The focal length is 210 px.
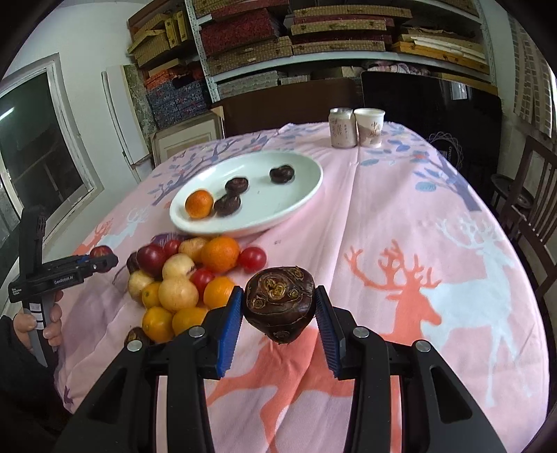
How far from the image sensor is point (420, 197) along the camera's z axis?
0.257 meters

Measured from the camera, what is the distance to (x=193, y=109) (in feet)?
4.162

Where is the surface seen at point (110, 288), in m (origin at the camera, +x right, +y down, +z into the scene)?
(-0.272, 0.082, 0.259)

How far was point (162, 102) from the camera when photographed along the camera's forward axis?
4.074ft

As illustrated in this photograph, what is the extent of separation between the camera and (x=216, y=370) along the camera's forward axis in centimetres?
6.1

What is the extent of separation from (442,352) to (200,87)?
5.524 feet

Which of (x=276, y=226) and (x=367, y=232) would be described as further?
(x=276, y=226)

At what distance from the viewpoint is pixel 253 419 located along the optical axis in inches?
4.52

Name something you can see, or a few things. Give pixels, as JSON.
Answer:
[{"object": "dark brown water chestnut", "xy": [279, 302]}]

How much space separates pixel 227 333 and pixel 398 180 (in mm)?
332

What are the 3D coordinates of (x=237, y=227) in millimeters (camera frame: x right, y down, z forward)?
(-48, -11, 241)

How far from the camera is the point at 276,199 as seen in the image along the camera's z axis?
330 mm

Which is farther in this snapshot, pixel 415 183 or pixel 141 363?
pixel 415 183

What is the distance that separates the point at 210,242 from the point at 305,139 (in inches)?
16.98

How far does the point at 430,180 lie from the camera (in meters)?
0.280

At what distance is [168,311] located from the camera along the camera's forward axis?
0.184 meters

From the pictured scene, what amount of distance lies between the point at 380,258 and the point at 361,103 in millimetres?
1157
